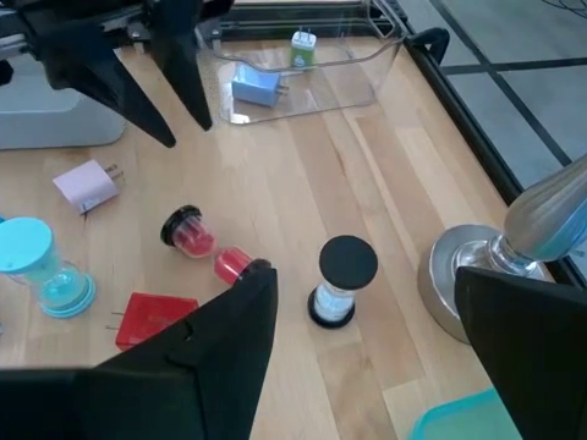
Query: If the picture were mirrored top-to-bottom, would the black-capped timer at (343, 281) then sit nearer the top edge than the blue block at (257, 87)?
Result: Yes.
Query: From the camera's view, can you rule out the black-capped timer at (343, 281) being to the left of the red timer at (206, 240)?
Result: Yes.
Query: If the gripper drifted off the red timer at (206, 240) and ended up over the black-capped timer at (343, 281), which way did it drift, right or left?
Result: Right.
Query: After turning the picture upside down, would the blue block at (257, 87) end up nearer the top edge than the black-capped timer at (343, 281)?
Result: No.
